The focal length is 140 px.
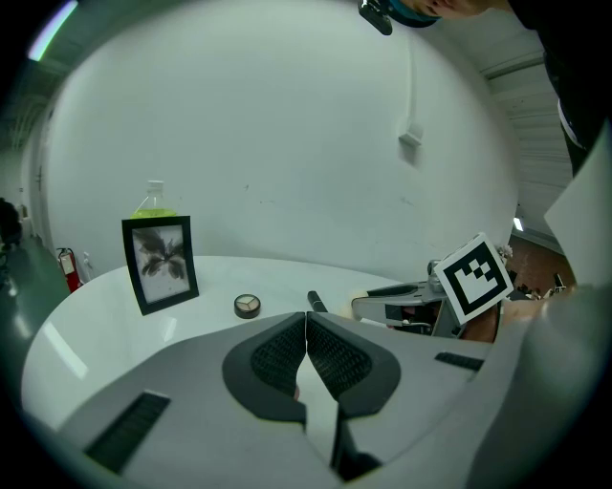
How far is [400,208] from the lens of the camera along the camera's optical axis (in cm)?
51.2

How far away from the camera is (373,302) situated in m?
0.17

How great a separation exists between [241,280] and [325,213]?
33.7 centimetres

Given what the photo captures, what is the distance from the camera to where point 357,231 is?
52.1 cm

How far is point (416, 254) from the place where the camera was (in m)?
0.59

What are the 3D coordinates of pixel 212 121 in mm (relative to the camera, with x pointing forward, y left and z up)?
(353, 308, 406)

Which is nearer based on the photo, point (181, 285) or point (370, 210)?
point (181, 285)

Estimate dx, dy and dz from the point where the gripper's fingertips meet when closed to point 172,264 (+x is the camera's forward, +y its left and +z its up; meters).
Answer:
(0.091, 0.239, 0.015)

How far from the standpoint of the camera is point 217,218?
1.484 feet

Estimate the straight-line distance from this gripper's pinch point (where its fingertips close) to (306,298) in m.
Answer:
0.24

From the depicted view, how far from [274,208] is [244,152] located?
212mm

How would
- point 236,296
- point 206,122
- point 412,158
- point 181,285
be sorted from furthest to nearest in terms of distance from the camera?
point 412,158, point 206,122, point 236,296, point 181,285

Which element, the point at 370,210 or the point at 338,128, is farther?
the point at 370,210

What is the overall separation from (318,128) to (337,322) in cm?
52.9

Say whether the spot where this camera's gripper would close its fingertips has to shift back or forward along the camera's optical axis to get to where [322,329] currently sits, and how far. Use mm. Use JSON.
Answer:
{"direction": "back", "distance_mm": 26}

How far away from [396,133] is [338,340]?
672 mm

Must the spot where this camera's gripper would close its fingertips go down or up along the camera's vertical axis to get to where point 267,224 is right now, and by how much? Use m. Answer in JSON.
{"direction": "up", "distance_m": 0.112}

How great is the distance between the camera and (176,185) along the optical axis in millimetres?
399

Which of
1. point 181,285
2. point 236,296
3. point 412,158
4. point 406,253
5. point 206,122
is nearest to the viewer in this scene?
point 181,285

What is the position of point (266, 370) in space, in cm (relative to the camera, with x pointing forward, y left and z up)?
(6.1, 2.0, -6.8)

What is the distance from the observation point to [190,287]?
0.756ft

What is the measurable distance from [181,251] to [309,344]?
259 mm

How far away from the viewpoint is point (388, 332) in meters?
0.07

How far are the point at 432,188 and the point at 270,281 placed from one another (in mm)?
756

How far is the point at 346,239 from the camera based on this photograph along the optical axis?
52.5 cm

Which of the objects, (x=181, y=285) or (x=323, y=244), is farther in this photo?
(x=323, y=244)

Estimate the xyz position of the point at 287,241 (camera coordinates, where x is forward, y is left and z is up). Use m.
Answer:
(0.503, 0.060, 0.004)
